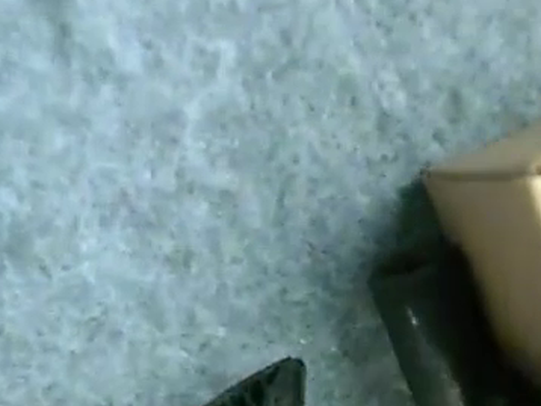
Question: Given pixel (239,393) and pixel (312,163), return the one farther from the camera.
Answer: pixel (312,163)

Question: Let me know whether the black sleeve at (423,338) is farther from the camera than 2 inches. Answer yes or no.
Answer: Yes.

Question: How far is pixel (85,255) from me, looking through this camera (inches)? Number only.
Answer: 5.1

Question: Work out how far pixel (342,212) is from the camera's viewpoint. (Unit: inches) Number only.
Answer: 5.2

